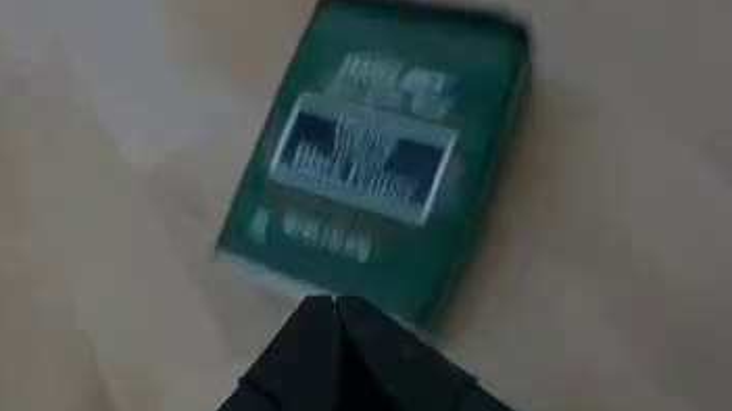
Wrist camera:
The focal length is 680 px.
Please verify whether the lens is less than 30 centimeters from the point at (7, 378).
Yes

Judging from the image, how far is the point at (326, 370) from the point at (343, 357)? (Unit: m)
Around 0.007 meters.

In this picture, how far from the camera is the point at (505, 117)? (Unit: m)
Looks like 0.167 meters.

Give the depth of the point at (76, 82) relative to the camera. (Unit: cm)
It's roughly 23.8 centimeters from the lens.

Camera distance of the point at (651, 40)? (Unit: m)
It's roughly 0.190 meters from the lens.

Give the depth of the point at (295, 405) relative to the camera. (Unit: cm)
It's 6.8 centimeters away.

